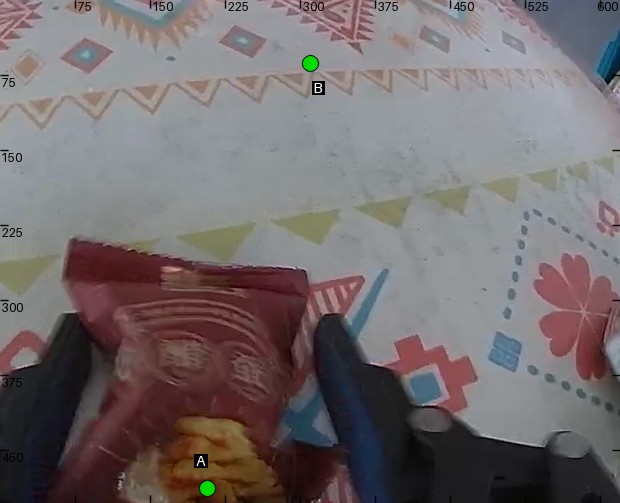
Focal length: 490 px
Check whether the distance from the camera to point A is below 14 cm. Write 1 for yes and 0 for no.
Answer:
1
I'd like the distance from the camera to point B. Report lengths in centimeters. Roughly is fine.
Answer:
~21 cm.
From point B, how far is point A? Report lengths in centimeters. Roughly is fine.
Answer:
~18 cm.
